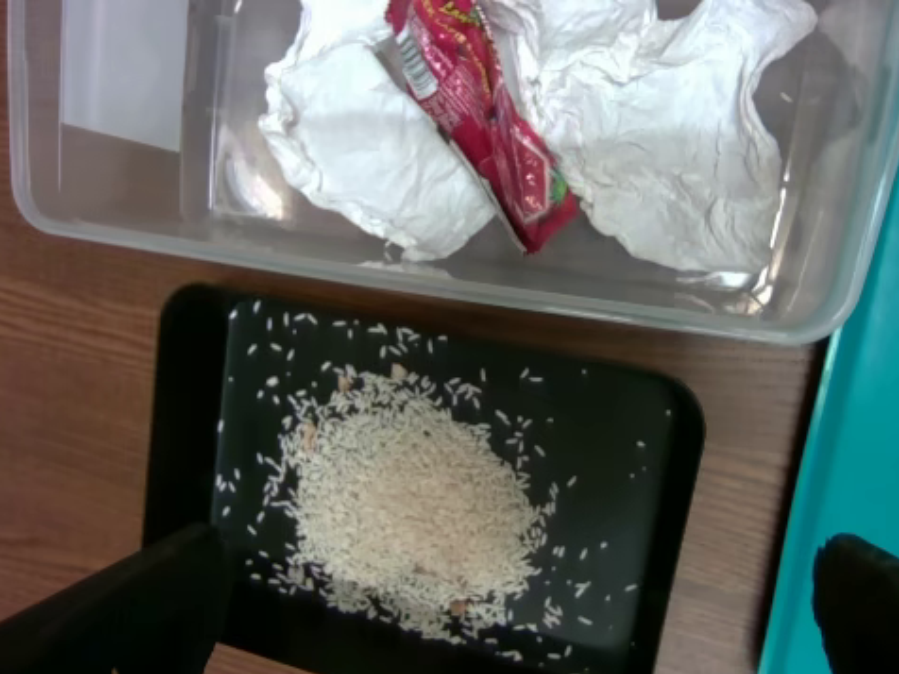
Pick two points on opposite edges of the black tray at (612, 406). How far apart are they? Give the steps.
Actual size ≈ 27.5 cm
Opposite edges: (152, 459), (675, 560)
Size in the image = √((675 - 152)² + (560 - 459)²) = 533 px
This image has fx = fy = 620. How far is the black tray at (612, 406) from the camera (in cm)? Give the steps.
Depth = focal length · actual size / size in the image = 620 · 27.5 / 533 = 32.0 cm
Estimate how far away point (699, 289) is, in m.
0.28
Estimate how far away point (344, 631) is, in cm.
34.6
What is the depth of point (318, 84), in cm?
29.7
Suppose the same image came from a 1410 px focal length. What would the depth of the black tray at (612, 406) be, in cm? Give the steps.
Depth = focal length · actual size / size in the image = 1410 · 27.5 / 533 = 72.7 cm
